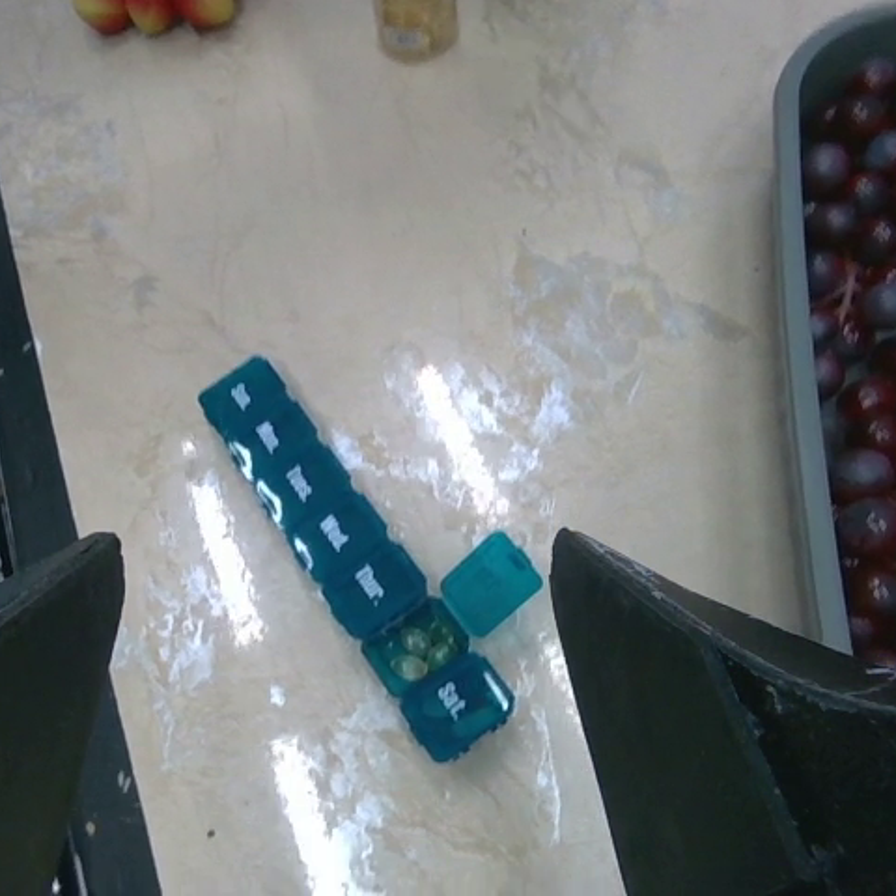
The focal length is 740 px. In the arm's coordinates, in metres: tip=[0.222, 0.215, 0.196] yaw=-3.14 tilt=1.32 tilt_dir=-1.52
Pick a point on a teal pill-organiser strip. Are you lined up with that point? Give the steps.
Teal pill-organiser strip: pixel (452, 695)
Where the gripper would land if lowered vertically: (412, 674)
Offset right in the image ≈ 0.016 m
Offset up in the image ≈ -0.010 m
Image right, in the arm's axes = (cos(yaw), sin(yaw)) = (cos(-3.14), sin(-3.14)) = (-1.000, -0.002)
Image up, in the arm's axes = (-sin(yaw), cos(yaw)) = (0.002, -1.000)
Move = offset right · image right + offset up · image up = 0.016 · (-1.000, -0.002) + (-0.010) · (0.002, -1.000) = (-0.016, 0.010) m
Target = tip + move = (0.222, 0.215) + (-0.016, 0.010) = (0.206, 0.225) m
Length of the move = √((-0.016)² + 0.010²) = 0.019 m
Lined up (within 0.02 m)? 0.019 < 0.02, so yes
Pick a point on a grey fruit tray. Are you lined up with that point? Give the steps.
Grey fruit tray: pixel (818, 70)
Where the gripper would land if lowered vertically: (412, 674)
Offset right in the image ≈ 0.197 m
Offset up in the image ≈ 0.249 m
Image right, in the arm's axes = (cos(yaw), sin(yaw)) = (cos(-3.14), sin(-3.14)) = (-1.000, -0.002)
Image up, in the arm's axes = (-sin(yaw), cos(yaw)) = (0.002, -1.000)
Move = offset right · image right + offset up · image up = 0.197 · (-1.000, -0.002) + 0.249 · (0.002, -1.000) = (-0.197, -0.249) m
Target = tip + move = (0.222, 0.215) + (-0.197, -0.249) = (0.025, -0.034) m
Length of the move = √((-0.197)² + (-0.249)²) = 0.318 m
Lined up (within 0.02 m)? 0.318 ≥ 0.02, so no
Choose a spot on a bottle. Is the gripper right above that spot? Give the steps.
Bottle: pixel (420, 28)
Where the gripper would land if lowered vertically: (412, 674)
Offset right in the image ≈ 0.022 m
Offset up in the image ≈ 0.363 m
Image right, in the arm's axes = (cos(yaw), sin(yaw)) = (cos(-3.14), sin(-3.14)) = (-1.000, -0.002)
Image up, in the arm's axes = (-sin(yaw), cos(yaw)) = (0.002, -1.000)
Move = offset right · image right + offset up · image up = 0.022 · (-1.000, -0.002) + 0.363 · (0.002, -1.000) = (-0.021, -0.363) m
Target = tip + move = (0.222, 0.215) + (-0.021, -0.363) = (0.201, -0.148) m
Length of the move = √((-0.021)² + (-0.363)²) = 0.364 m
Lined up (within 0.02 m)? 0.364 ≥ 0.02, so no
